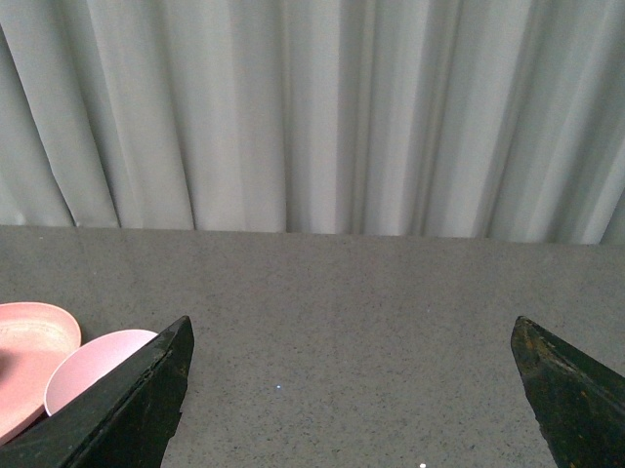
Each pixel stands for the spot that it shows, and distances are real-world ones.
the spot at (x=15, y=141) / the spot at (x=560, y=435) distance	81 cm
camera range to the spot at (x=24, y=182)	69 cm
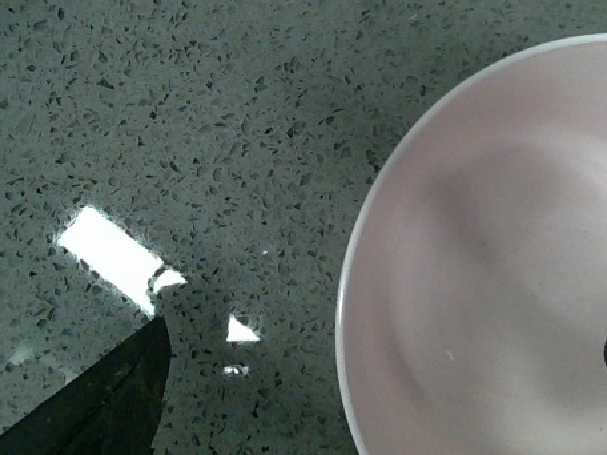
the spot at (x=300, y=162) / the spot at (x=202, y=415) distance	7 cm
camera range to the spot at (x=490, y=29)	14 cm
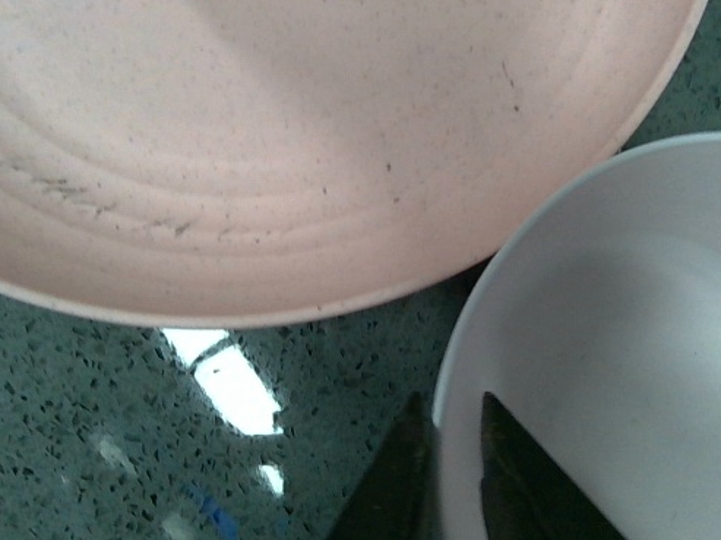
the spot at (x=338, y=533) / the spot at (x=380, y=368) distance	7 cm
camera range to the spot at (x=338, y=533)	7 cm
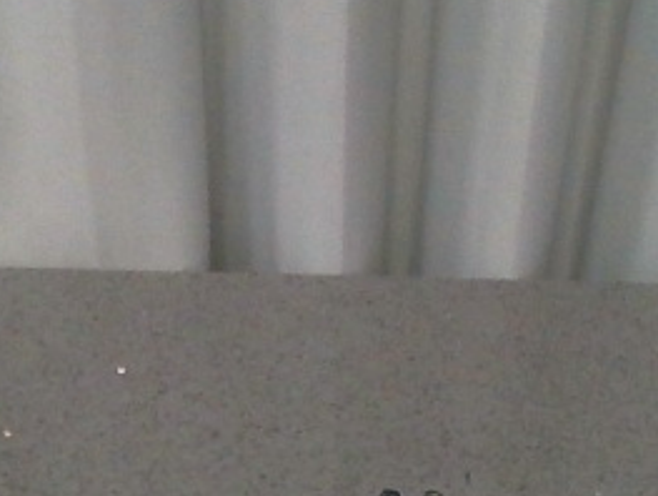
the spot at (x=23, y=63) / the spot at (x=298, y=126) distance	17 cm
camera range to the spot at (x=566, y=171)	68 cm
